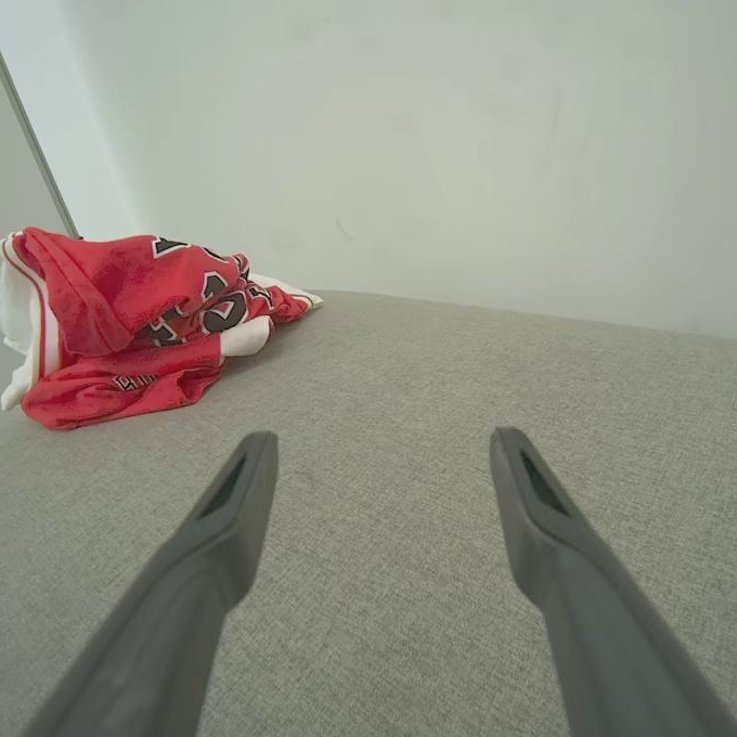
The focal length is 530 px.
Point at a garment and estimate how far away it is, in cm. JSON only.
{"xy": [125, 312], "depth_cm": 33.5}
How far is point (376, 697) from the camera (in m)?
0.170
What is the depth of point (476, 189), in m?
0.593
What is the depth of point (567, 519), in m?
0.086
